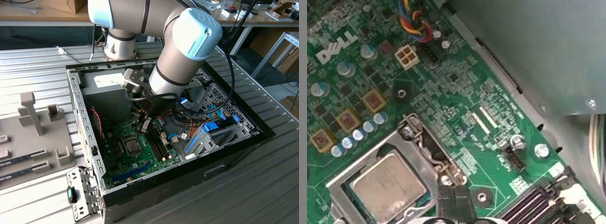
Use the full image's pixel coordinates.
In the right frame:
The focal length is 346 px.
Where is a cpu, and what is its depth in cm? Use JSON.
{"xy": [387, 188], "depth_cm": 19.0}
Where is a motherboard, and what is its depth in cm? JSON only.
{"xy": [314, 121], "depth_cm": 20.0}
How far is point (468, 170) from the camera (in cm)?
19.8
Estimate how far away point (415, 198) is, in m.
0.190
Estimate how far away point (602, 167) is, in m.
0.186
